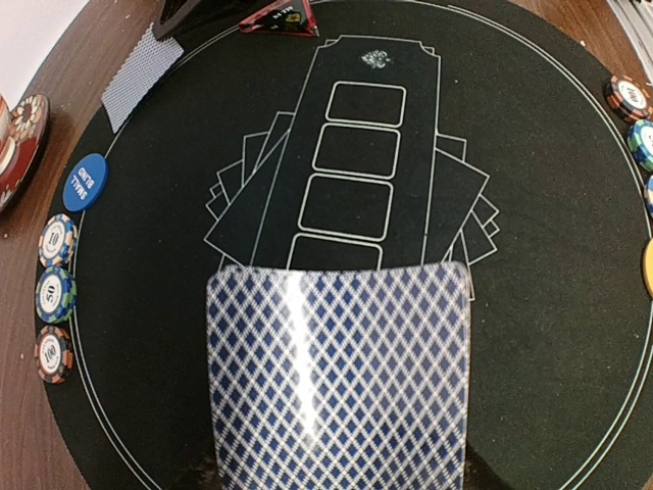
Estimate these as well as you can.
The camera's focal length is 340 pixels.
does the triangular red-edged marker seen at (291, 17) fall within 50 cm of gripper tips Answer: Yep.
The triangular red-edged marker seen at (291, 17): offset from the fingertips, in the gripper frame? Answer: The fingertips will meet the triangular red-edged marker seen at (291, 17) after a gripper-frame move of 3.8 cm left, 16.4 cm up and 21.6 cm forward.
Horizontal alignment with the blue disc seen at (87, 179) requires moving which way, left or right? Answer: Hmm, left.
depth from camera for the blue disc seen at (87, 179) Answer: The camera is 20.9 cm from the blue disc seen at (87, 179).
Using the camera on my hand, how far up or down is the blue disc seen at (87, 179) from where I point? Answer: About 5.3 cm up.
